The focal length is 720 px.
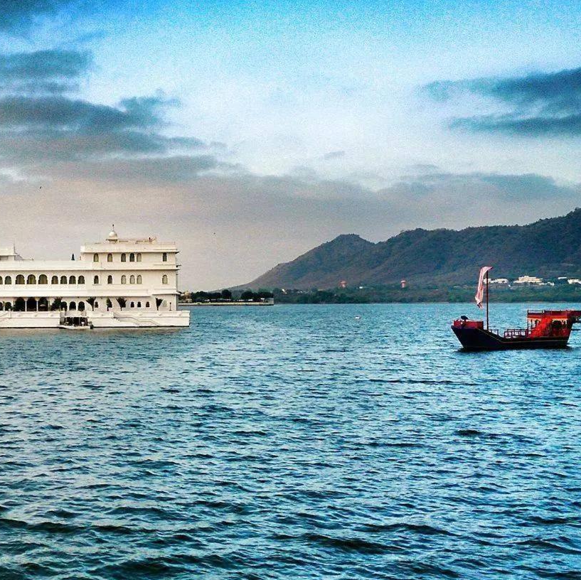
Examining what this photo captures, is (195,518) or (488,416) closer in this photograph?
(195,518)

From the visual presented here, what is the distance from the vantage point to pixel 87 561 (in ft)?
46.9

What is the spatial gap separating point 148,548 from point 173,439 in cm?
1082

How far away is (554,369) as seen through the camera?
51.3 meters

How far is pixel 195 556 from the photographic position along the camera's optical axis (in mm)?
14653

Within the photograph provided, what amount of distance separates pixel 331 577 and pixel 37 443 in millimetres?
14637

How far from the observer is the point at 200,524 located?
16529 millimetres

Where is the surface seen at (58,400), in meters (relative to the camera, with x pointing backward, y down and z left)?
(-35.12, 5.36, 11.21)

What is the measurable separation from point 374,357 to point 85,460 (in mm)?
42111

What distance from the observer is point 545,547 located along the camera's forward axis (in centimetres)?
1506

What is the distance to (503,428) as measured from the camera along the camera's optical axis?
28146 millimetres

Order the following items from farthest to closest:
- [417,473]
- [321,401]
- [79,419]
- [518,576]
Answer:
1. [321,401]
2. [79,419]
3. [417,473]
4. [518,576]

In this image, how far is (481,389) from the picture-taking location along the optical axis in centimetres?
4038

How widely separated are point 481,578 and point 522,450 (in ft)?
37.2

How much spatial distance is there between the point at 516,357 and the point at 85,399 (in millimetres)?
38141

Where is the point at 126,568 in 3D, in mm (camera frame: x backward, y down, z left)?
(-13991, 5395, 3172)

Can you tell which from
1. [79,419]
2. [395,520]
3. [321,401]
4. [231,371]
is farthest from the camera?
[231,371]

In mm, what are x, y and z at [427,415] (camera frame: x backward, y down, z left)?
(-31509, 5479, -5952)

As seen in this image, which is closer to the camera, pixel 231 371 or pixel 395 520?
pixel 395 520

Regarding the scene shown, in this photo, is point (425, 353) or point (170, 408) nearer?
point (170, 408)

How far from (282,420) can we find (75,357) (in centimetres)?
3126

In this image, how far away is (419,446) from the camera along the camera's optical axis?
24.8 metres

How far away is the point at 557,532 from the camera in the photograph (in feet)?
52.3
